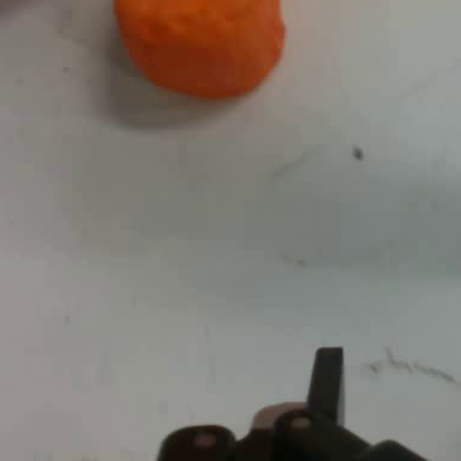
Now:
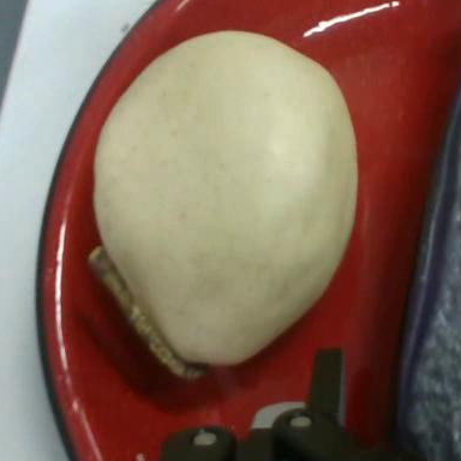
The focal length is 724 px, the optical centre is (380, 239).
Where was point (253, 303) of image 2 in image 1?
out of view
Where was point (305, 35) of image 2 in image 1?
out of view
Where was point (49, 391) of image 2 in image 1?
out of view
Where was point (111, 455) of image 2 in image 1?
out of view
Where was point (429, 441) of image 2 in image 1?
out of view
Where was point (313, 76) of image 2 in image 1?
out of view
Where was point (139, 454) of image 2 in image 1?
out of view
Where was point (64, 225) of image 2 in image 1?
out of view
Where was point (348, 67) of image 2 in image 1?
out of view
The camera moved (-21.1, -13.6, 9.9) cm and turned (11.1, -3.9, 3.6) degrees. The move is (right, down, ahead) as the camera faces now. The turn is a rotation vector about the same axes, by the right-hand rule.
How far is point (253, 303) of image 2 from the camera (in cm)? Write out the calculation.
Match in image 1: out of view, so can't triangulate
Depth ≈ 19.0 cm
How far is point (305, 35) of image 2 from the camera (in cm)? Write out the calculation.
Match in image 1: out of view, so can't triangulate
Depth ≈ 25.3 cm
